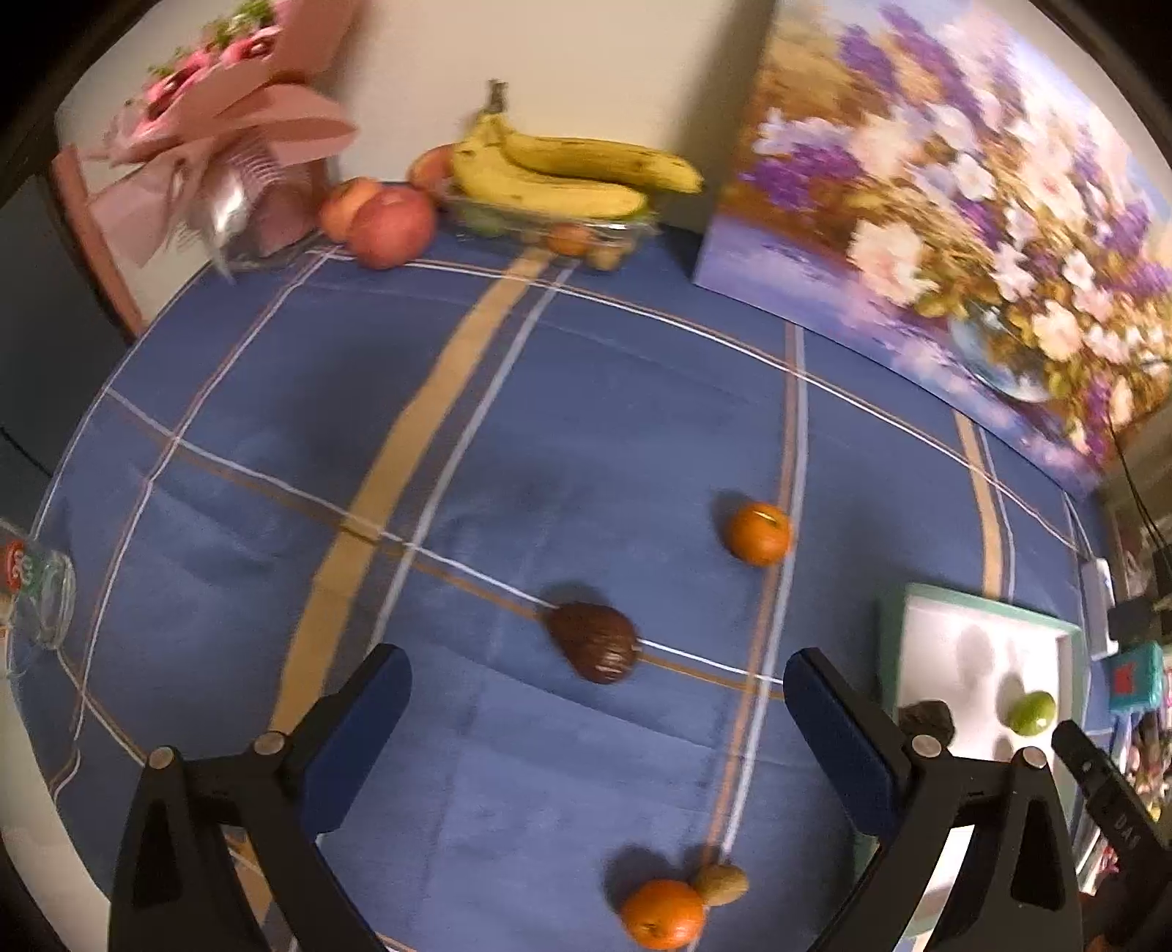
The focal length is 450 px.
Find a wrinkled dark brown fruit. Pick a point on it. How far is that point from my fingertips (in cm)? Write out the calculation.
Where the fingertips would meet: at (591, 632), depth ≈ 13.1 cm
Wrinkled dark brown fruit: at (595, 639), depth ≈ 19.2 cm
Forward = object depth - fingertip depth = 19.2 - 13.1 = 6.1 cm
Right of the fingertips ≈ 0.2 cm
Down from the fingertips ≈ 2.0 cm
Total distance = sqrt(forward^2 + right^2 + down^2) = sqrt(6.1^2 + 0.2^2 + 2.0^2) = 6.4 cm
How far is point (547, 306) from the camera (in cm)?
30.4
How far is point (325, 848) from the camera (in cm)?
15.0
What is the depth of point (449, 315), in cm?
29.2
